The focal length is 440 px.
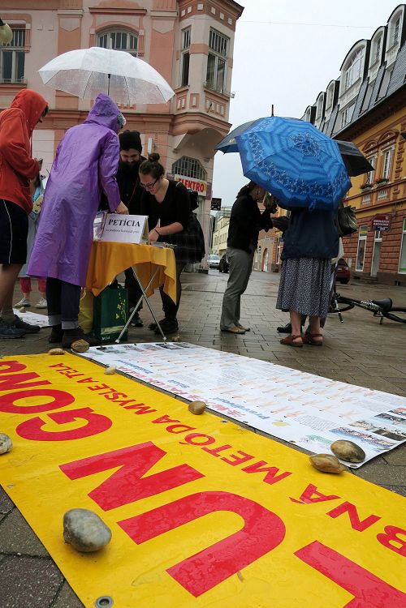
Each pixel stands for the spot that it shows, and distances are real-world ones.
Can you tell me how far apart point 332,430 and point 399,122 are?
87.0 ft

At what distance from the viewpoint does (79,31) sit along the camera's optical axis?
1678 centimetres

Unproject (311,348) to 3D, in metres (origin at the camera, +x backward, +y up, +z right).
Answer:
(-4.62, -0.46, 1.13)

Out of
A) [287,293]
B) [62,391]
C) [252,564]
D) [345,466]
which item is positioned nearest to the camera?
[252,564]

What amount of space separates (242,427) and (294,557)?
0.94 meters

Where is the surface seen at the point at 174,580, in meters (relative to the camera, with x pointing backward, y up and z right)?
(-1.06, -0.66, -0.07)

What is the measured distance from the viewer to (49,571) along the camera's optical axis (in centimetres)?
109

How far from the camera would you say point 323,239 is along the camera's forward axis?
4.36 metres

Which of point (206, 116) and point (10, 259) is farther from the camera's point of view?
point (206, 116)

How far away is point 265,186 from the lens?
12.7 feet

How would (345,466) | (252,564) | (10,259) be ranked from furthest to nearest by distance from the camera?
(10,259) > (345,466) > (252,564)

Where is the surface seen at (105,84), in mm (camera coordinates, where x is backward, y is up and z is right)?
(-6527, 3225, -1436)

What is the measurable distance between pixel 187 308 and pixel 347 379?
4300 millimetres

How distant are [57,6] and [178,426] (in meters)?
19.5

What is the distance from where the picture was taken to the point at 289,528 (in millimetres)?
1305

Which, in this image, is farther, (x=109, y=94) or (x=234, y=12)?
(x=234, y=12)

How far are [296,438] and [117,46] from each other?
62.1 ft

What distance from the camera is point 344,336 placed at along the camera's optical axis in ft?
18.7

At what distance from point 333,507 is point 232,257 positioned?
12.0 feet

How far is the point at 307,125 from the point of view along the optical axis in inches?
168

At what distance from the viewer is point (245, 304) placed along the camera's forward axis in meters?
8.98

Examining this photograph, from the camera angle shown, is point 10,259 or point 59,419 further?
point 10,259

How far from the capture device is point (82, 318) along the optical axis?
4074 millimetres
